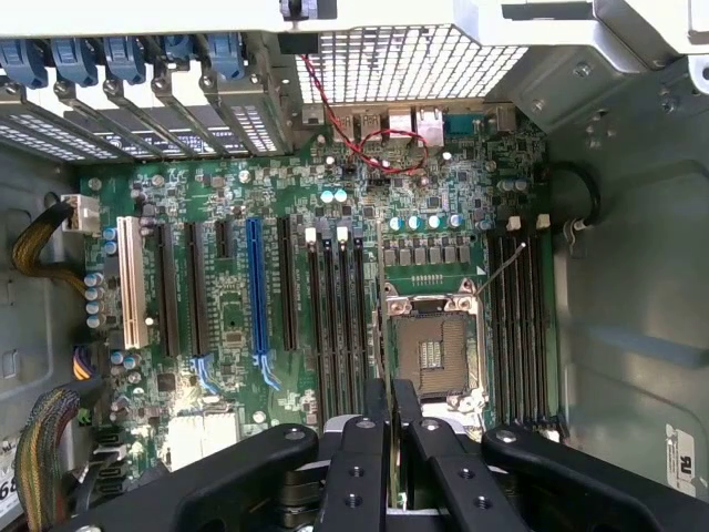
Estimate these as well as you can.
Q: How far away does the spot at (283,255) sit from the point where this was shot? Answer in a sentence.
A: The spot at (283,255) is at a depth of 29.3 cm.
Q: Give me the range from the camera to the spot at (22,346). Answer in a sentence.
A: The depth of the spot at (22,346) is 24.3 cm.
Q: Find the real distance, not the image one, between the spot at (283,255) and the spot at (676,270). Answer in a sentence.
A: The vector from the spot at (283,255) to the spot at (676,270) has a length of 21.8 cm.
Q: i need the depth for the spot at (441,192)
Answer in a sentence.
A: Seen from the camera, the spot at (441,192) lies at a depth of 30.6 cm.
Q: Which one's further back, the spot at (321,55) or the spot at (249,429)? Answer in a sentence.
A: Of the two, the spot at (321,55) and the spot at (249,429), the farther is the spot at (249,429).
